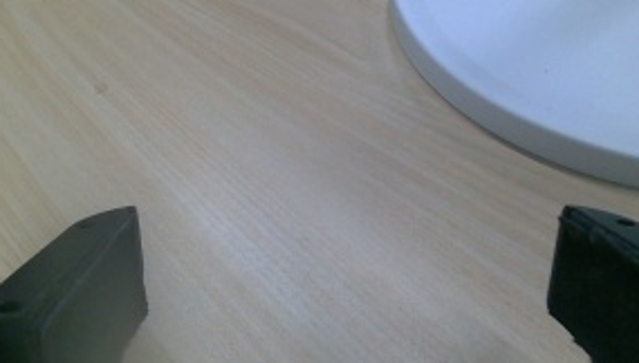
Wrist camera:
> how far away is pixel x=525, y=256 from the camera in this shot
about 14 cm
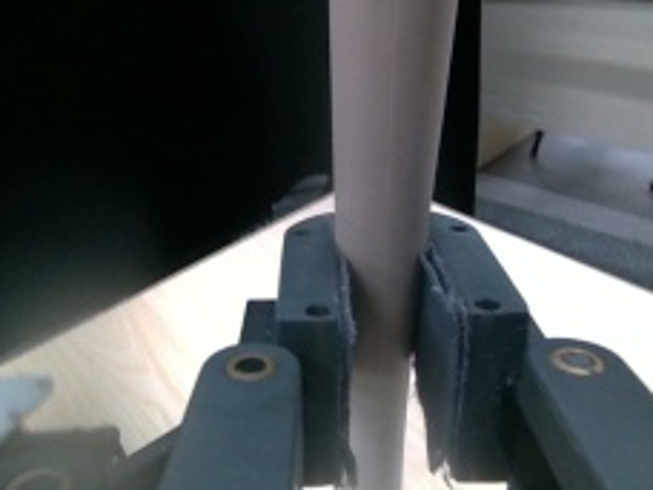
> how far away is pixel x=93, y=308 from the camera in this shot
about 145 cm
